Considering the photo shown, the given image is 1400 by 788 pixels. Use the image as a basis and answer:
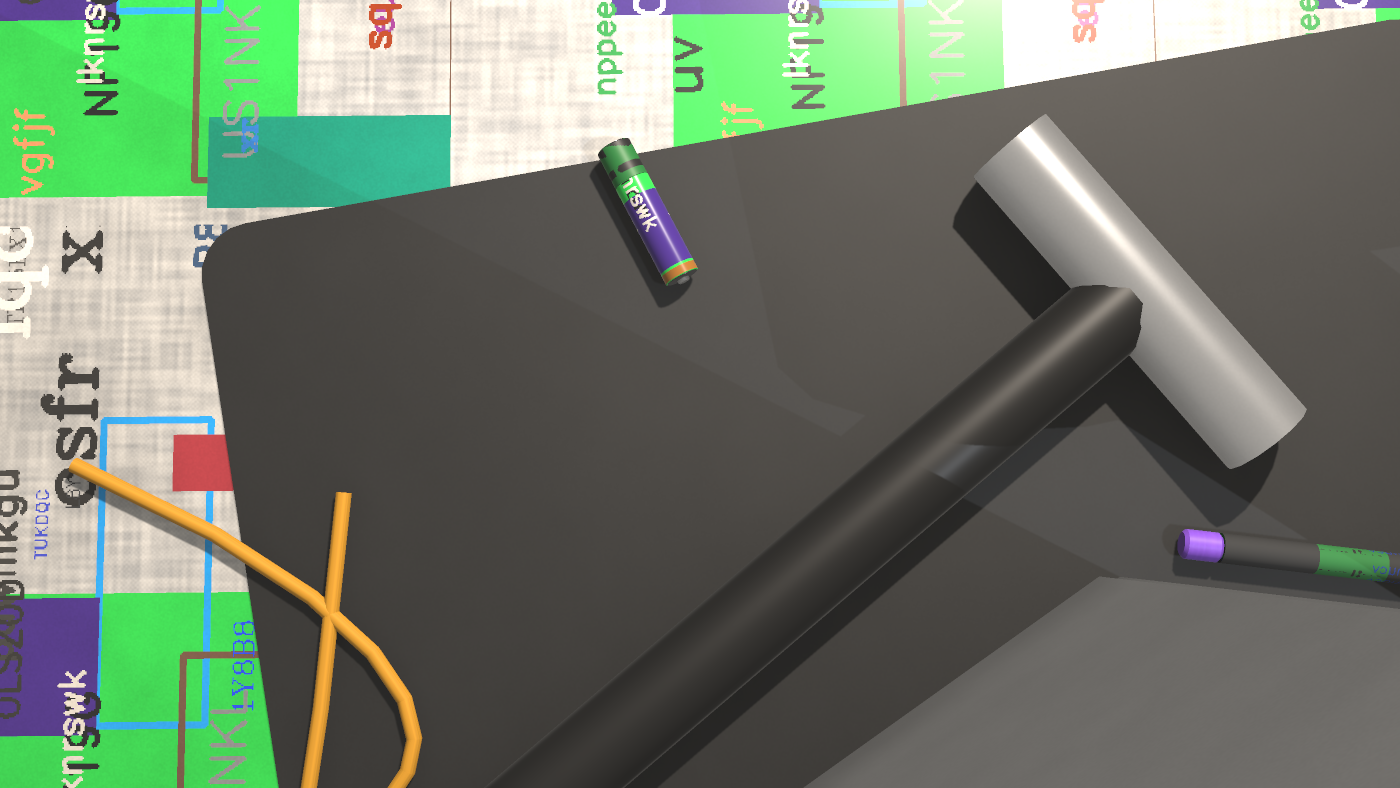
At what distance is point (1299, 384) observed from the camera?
0.425m

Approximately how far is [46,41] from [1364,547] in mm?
416

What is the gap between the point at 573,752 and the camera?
39.1 centimetres

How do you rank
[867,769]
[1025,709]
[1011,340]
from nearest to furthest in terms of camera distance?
[1025,709], [867,769], [1011,340]

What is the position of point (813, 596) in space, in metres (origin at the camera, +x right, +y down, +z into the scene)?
(0.031, 0.055, 0.395)

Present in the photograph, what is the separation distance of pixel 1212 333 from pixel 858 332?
0.098 metres

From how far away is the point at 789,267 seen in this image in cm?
42.8

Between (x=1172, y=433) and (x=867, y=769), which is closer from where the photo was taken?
(x=867, y=769)

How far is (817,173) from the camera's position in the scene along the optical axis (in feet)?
1.413

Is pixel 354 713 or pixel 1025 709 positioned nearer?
pixel 1025 709

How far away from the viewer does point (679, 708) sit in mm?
392

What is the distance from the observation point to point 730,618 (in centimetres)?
39.4

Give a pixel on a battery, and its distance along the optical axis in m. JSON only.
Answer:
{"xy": [647, 211], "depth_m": 0.419}

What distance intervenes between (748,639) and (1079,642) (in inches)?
3.43

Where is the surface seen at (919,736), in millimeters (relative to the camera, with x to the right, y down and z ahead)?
(57, 90, 380)

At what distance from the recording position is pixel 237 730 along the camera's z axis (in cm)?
41.6

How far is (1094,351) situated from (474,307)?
0.178 metres

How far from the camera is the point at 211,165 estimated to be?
0.431 metres
